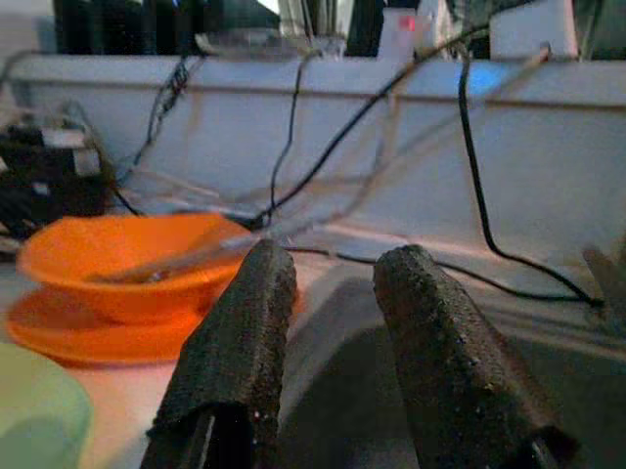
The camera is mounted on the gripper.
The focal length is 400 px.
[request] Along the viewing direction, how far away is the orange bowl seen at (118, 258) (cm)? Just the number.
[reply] 37.5
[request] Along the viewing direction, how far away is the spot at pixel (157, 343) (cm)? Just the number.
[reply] 29.1
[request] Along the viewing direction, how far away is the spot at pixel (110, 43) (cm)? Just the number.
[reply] 61.4
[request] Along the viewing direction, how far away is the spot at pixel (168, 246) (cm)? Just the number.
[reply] 39.9
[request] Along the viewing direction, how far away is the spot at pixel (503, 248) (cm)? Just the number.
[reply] 42.7
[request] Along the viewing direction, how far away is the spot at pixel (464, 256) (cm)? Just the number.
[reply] 43.8
